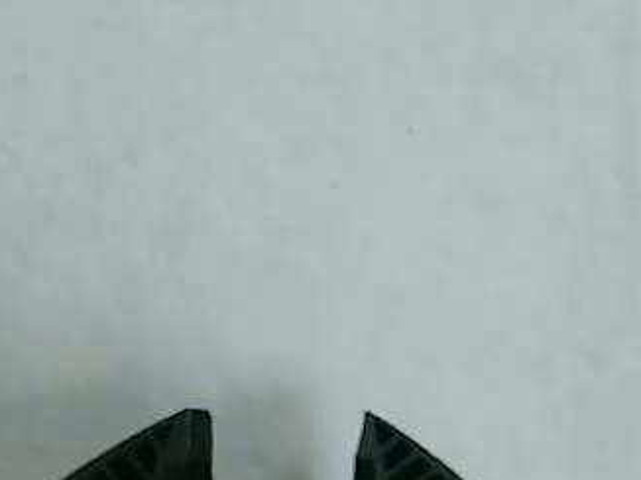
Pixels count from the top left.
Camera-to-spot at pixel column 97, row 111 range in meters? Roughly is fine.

0.14 m

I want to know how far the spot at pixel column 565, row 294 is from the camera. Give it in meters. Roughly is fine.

0.15 m

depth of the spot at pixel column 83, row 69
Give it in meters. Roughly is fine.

0.15 m

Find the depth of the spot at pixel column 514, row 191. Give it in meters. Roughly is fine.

0.15 m

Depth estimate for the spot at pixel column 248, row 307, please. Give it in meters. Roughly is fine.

0.14 m

